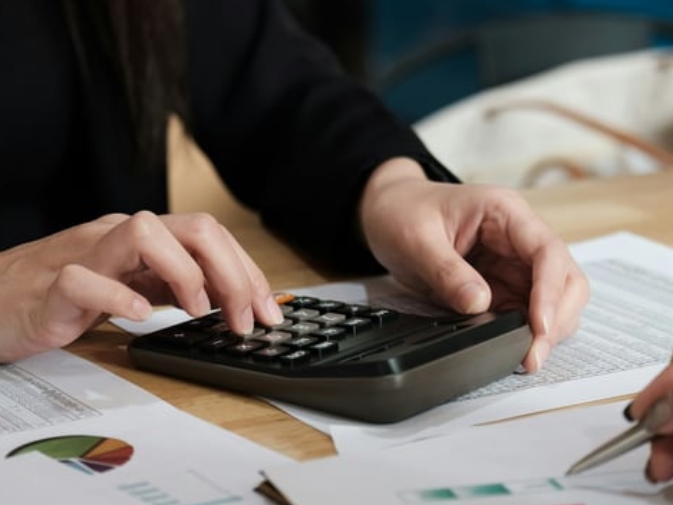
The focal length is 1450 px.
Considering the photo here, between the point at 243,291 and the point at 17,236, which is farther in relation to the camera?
the point at 17,236

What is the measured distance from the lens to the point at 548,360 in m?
0.87

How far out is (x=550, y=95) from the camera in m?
1.90

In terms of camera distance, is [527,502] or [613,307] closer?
[527,502]

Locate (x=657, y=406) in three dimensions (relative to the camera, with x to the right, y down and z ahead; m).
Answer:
(0.14, 0.07, 0.65)

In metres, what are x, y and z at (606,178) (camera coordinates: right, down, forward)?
(0.26, -0.07, 1.38)

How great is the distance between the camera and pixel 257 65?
1333 mm

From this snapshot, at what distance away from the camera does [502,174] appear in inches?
74.1

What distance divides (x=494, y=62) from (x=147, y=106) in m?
0.83

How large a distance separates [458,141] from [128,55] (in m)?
0.80

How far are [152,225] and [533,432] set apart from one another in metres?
0.25

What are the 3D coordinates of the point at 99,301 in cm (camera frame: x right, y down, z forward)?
(-13, 3, 82)

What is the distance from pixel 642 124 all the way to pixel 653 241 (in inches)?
35.6

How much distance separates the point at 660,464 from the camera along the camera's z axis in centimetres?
64

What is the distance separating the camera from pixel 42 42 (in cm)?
121

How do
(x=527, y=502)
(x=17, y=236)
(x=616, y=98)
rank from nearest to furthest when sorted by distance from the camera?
(x=527, y=502) < (x=17, y=236) < (x=616, y=98)

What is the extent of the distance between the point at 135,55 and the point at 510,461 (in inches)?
25.7

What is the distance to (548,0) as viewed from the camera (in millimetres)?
3725

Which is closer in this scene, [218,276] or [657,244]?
[218,276]

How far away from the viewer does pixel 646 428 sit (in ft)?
2.13

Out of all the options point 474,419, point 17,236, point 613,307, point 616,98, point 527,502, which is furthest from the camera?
point 616,98

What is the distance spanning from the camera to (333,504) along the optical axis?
627mm

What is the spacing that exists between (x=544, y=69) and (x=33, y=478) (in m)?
1.41
